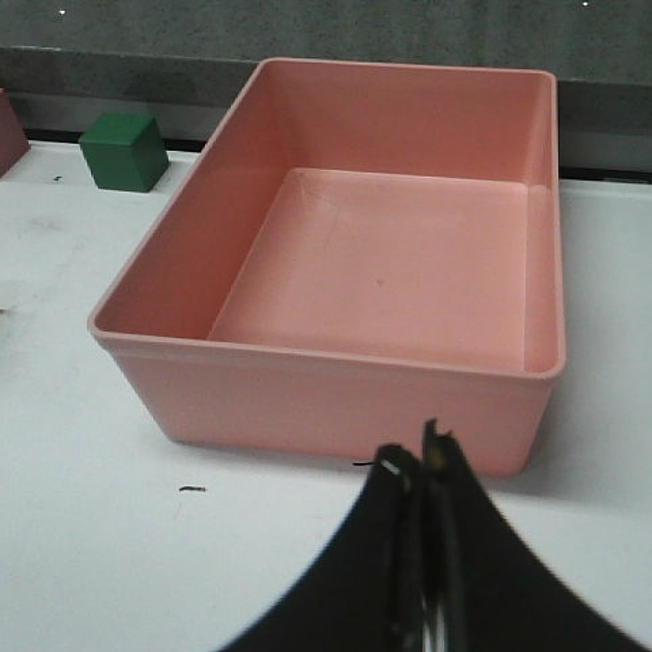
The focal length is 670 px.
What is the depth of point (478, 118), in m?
0.55
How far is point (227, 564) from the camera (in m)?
0.35
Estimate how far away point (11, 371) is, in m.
0.45
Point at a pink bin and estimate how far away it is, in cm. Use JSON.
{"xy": [347, 279], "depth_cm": 50.7}
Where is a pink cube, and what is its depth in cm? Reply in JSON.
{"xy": [2, 143], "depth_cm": 61.3}
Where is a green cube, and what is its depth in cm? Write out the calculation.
Pixel: (122, 146)
Endpoints: (121, 189), (125, 115)
Span in the image = √((125 − 121)² + (189 − 115)²) = 74 px
Actual span ≈ 6.4 cm
Depth = focal length × actual span ÷ span in the image = 670 × 6.4 ÷ 74 = 57.9 cm
